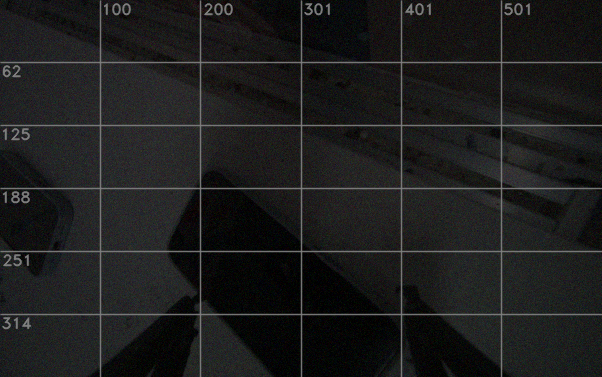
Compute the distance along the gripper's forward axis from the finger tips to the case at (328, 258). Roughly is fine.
Roughly 3 cm.

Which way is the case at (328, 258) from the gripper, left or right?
Right.

